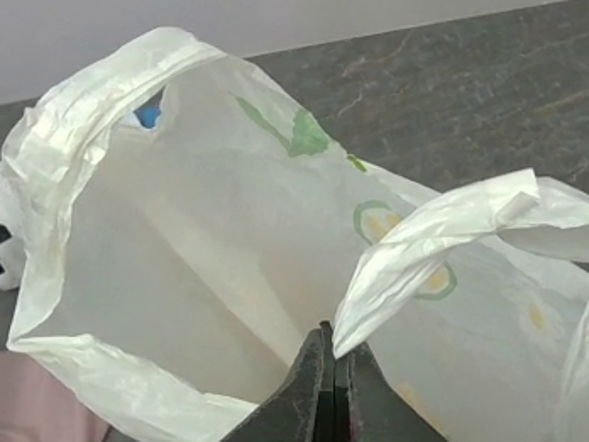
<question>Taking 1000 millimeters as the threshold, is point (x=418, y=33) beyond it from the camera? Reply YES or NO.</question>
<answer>NO.</answer>
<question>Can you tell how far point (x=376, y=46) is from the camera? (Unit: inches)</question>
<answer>That's 31.8 inches.</answer>
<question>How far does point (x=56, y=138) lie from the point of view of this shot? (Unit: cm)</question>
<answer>Looks like 25.0 centimeters.</answer>
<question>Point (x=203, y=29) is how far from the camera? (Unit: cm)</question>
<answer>Point (x=203, y=29) sits about 86.0 centimeters away.</answer>
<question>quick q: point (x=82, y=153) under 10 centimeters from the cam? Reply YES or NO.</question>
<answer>NO.</answer>
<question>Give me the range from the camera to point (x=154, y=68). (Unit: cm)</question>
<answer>Roughly 26.2 centimeters.</answer>
